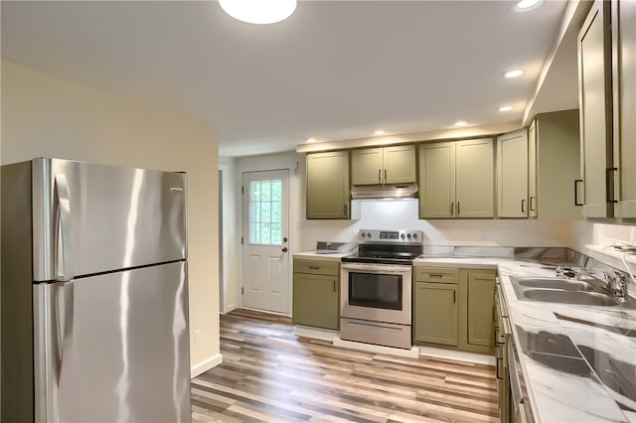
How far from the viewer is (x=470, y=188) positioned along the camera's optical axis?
373 centimetres

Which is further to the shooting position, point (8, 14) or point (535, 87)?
point (535, 87)

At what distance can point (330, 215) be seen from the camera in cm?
443

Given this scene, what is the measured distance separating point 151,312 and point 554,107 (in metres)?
3.08

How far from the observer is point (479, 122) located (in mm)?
3486

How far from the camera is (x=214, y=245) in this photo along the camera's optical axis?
341cm

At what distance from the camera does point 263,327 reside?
179 inches

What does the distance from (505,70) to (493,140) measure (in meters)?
1.63

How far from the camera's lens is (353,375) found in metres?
3.14

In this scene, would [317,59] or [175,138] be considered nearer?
[317,59]

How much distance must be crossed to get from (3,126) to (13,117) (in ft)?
0.25

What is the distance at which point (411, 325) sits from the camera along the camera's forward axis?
361 cm

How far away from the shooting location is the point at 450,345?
11.4 feet

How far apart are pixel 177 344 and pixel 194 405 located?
2.60 feet

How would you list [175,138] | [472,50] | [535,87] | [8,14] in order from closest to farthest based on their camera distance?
[8,14]
[472,50]
[535,87]
[175,138]

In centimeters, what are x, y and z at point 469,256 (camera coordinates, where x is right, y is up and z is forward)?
(165, -49, 388)

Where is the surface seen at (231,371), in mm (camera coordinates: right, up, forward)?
(-787, -1453, 3232)

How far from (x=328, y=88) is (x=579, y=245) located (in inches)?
102

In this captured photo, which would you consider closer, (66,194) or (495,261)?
(66,194)

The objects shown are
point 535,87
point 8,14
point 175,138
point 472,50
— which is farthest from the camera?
point 175,138

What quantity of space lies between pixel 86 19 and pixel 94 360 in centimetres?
156

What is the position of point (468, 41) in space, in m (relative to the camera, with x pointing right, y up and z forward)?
(0.75, 0.85, 1.79)

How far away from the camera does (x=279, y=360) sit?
3.47m
